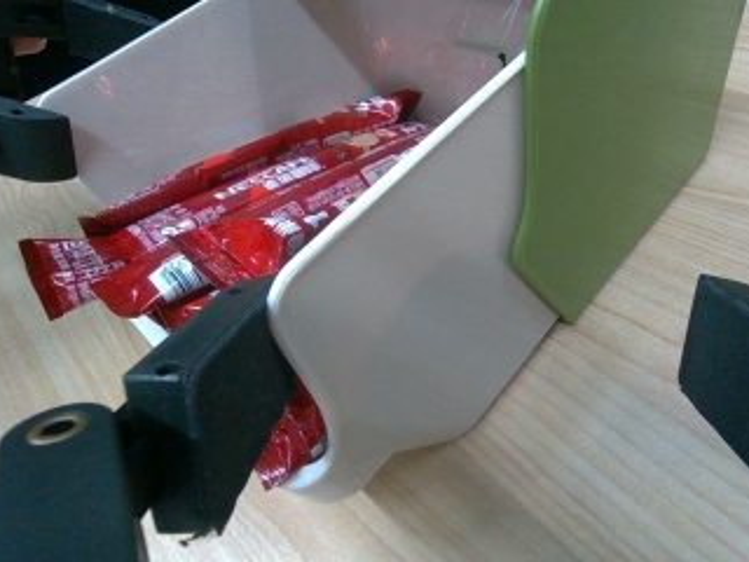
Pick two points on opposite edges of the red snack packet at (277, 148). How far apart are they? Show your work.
Real size ~ 13.7 cm
Endpoints: (82, 224), (420, 94)
Size in the image = sqrt((420 - 82)**2 + (224 - 94)**2) = 362 px
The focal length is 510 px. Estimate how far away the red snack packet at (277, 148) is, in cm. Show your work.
Distance from the camera = focal length * real size / size in the image = 510 * 13.7 / 362 = 19.3 cm
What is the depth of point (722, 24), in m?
0.181
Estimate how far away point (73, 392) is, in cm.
22.5
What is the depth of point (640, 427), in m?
0.168
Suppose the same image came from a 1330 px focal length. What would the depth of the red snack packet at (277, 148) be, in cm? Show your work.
Distance from the camera = focal length * real size / size in the image = 1330 * 13.7 / 362 = 50.3 cm
